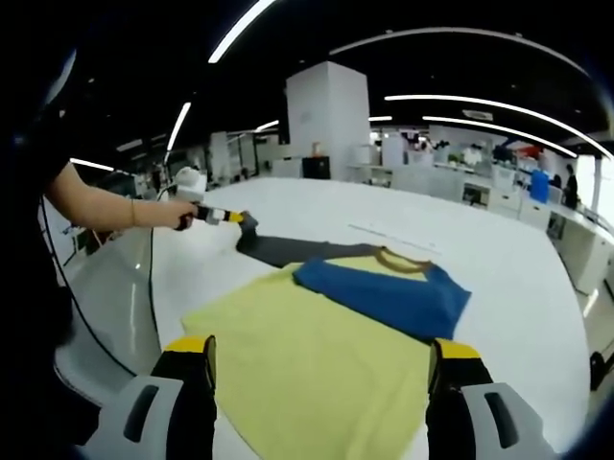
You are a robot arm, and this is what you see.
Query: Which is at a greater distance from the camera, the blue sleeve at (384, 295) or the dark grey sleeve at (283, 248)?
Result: the dark grey sleeve
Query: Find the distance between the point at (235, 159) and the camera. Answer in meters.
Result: about 5.274m
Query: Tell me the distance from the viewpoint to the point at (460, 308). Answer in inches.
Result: about 10.4in
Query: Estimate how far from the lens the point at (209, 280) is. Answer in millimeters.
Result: about 392mm
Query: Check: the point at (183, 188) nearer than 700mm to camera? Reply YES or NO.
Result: YES
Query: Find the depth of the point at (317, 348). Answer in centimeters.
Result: about 24.1cm
